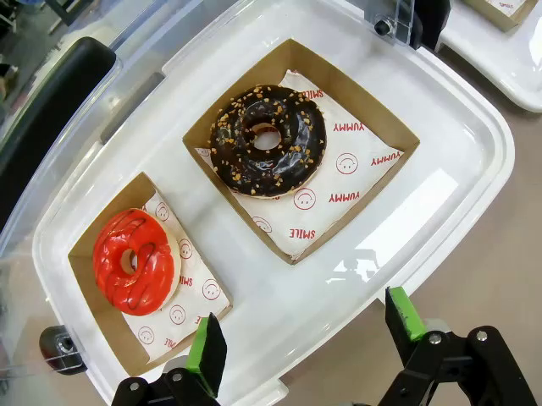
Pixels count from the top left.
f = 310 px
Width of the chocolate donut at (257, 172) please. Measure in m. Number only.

0.089

